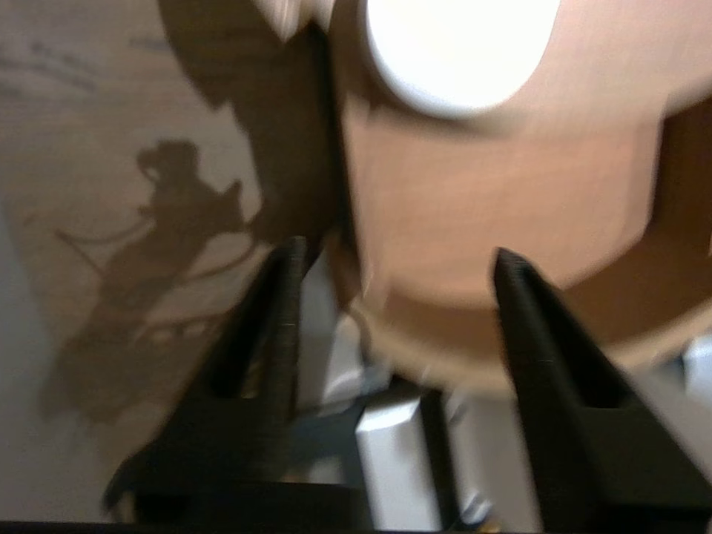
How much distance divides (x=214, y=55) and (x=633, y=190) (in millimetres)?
662

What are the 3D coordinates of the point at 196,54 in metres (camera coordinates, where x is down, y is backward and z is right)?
(-0.343, -0.783, -0.257)

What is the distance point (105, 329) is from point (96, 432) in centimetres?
24.3

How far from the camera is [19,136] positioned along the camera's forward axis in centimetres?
79.2

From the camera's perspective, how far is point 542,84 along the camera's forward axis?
26.5 centimetres

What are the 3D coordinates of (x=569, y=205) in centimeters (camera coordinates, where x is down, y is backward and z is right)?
(-5.2, -40.2, 17.8)

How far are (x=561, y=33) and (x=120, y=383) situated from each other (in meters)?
0.99

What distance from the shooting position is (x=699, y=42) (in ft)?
0.86

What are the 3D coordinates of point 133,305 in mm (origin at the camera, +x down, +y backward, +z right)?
(74, -920, -422)

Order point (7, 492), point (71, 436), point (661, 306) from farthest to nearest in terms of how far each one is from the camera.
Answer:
point (71, 436) > point (7, 492) > point (661, 306)

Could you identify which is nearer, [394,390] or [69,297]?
[394,390]

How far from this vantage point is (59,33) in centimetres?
75.0

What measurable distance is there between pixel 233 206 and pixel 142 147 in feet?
0.59

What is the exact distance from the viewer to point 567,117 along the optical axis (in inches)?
10.65

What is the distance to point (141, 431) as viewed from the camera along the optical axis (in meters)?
1.01

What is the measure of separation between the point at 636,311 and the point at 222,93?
69.7 cm

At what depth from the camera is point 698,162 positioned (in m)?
0.37

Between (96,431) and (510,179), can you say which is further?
(96,431)

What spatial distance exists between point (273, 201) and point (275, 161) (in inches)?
2.83

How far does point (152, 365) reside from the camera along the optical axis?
0.97 metres

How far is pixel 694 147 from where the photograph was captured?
37.2cm

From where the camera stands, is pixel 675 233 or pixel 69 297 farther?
pixel 69 297

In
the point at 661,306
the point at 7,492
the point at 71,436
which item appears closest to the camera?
the point at 661,306
